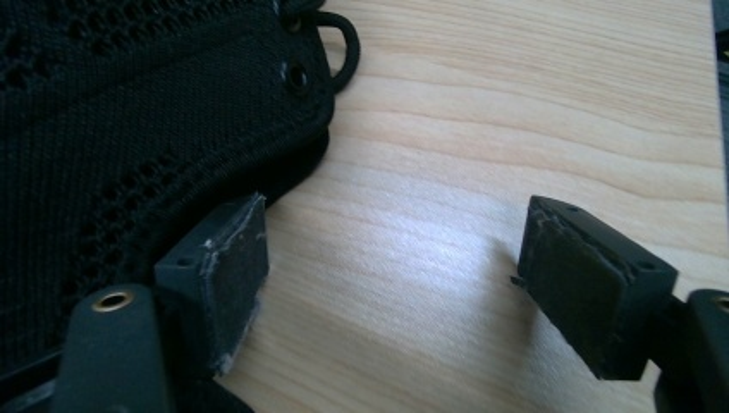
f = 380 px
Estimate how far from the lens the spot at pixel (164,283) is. Roughly 0.062 meters.
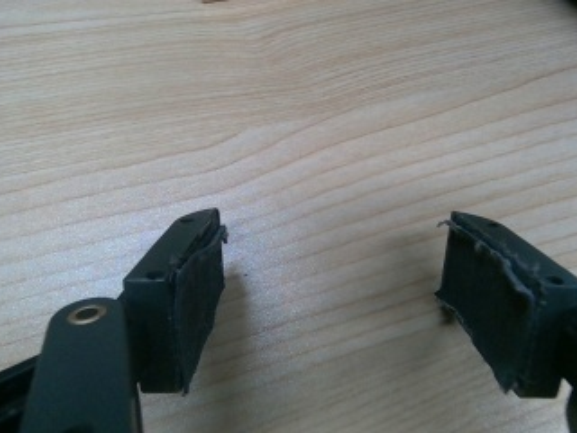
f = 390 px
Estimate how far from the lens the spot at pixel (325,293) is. Roughly 0.108 meters.
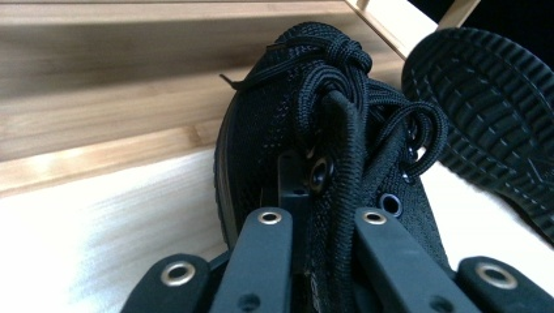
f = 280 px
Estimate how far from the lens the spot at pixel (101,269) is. Roughly 0.163 meters.
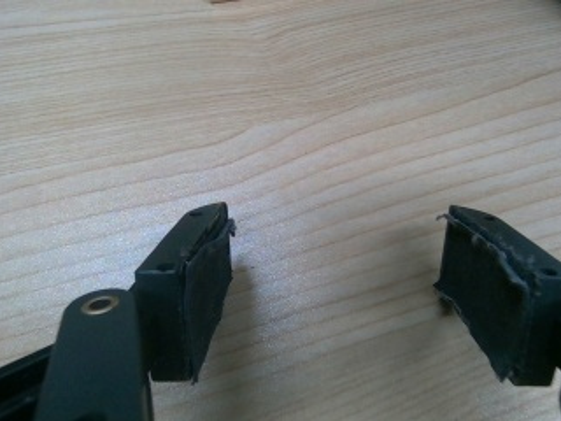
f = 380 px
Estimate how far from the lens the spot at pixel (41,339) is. Roughly 0.104 meters.
